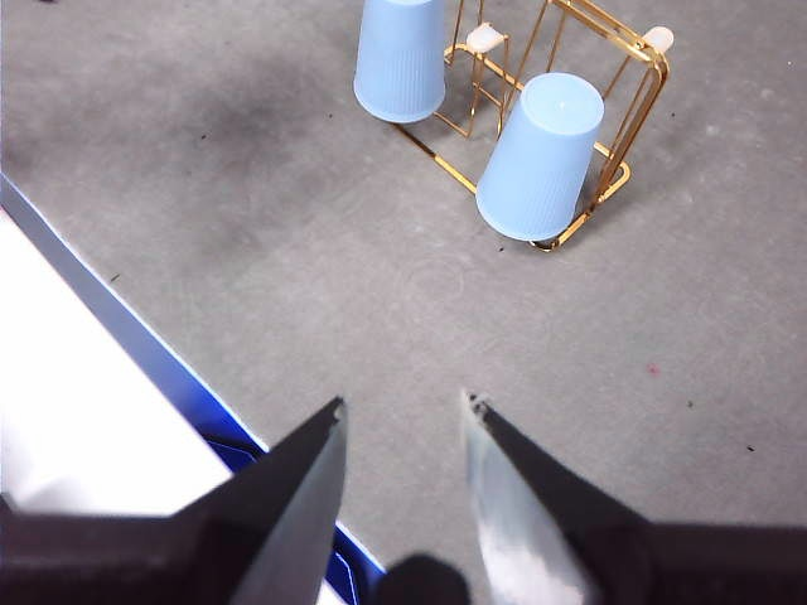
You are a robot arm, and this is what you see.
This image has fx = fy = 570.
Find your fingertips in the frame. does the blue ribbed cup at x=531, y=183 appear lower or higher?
In the frame, the blue ribbed cup at x=531, y=183 appears higher than the fingertips.
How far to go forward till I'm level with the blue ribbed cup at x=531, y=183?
For the fingertips to be even with the blue ribbed cup at x=531, y=183, the arm must advance 12.1 in.
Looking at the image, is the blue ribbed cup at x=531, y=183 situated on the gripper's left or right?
Horizontally, the blue ribbed cup at x=531, y=183 is offset from the gripper to the right.
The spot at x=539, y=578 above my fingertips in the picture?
No.
